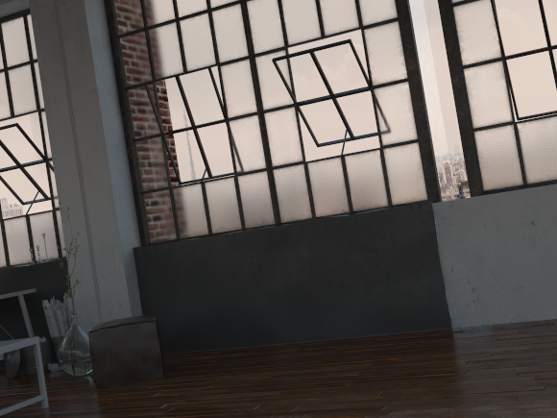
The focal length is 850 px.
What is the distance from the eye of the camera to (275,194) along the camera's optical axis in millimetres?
6675

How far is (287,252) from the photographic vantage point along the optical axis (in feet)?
21.3

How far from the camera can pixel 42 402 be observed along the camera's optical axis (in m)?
5.28

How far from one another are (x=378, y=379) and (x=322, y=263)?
5.99 feet

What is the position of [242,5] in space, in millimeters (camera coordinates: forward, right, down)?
(6691, -285, -1607)

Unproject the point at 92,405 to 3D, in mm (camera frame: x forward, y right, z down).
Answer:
(5140, -1126, 1193)

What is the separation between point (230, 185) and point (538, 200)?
239 cm

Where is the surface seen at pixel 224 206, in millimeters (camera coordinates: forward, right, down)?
(6877, -440, -24)

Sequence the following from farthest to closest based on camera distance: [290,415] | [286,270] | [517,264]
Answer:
[286,270] → [517,264] → [290,415]

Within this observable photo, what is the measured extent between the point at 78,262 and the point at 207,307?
120 centimetres

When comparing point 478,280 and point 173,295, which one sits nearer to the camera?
point 478,280

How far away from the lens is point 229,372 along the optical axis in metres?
5.60

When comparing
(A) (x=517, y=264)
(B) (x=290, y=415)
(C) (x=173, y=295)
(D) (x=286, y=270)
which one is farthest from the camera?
(C) (x=173, y=295)

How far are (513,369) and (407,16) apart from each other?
9.36ft

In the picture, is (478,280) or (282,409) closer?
(282,409)

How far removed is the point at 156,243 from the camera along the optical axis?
7119 millimetres

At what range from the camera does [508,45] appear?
232 inches

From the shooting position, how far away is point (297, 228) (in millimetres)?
6462

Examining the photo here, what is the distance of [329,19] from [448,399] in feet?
11.2

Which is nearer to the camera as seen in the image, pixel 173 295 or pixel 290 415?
pixel 290 415

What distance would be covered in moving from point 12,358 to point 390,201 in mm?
3328

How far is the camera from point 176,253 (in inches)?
271

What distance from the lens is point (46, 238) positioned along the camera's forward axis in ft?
25.0
